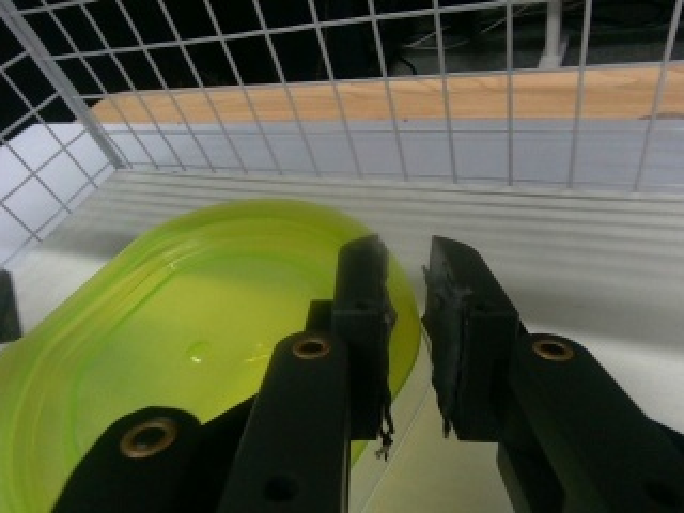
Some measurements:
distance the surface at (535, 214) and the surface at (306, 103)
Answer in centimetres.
My estimate is 23.1 cm.
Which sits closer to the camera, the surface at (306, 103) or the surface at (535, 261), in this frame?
Closer: the surface at (535, 261)
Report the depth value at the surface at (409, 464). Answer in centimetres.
Its depth is about 14.1 cm.
